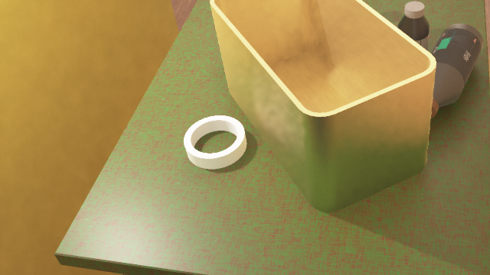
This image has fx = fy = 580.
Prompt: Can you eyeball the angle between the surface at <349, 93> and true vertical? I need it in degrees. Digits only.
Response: 90

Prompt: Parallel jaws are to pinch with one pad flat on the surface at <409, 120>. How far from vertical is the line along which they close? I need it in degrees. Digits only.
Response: 90

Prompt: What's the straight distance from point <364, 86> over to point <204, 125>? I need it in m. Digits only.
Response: 0.268

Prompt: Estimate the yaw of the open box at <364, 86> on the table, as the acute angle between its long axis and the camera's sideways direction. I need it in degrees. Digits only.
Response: 66

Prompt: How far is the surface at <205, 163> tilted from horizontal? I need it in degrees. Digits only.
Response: 90

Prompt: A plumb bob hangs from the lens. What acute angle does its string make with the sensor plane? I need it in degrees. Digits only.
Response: 43

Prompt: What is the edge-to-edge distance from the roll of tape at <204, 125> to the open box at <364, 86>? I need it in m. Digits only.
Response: 0.022

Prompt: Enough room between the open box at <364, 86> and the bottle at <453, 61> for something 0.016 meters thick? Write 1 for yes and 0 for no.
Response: 1

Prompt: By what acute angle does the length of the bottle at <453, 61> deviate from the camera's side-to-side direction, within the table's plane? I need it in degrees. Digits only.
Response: 60

